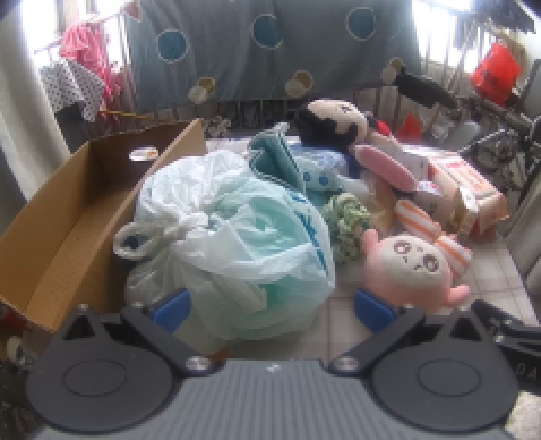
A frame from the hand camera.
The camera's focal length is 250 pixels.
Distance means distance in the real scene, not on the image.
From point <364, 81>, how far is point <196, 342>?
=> Roughly 156.1 cm.
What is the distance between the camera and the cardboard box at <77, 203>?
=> I'd estimate 41.5 cm.
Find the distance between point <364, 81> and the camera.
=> The camera is 124.0 cm from point <364, 81>.
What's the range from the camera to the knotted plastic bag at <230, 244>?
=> Estimated at 15.8 cm.
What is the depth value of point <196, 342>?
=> The depth is 18.8 cm.
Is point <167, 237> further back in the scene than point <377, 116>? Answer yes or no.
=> No
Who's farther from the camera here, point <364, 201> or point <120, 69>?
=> The more distant is point <120, 69>.
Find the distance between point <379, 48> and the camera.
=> The depth is 107.4 cm.
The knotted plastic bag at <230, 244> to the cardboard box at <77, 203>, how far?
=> Just about 46.3 cm.
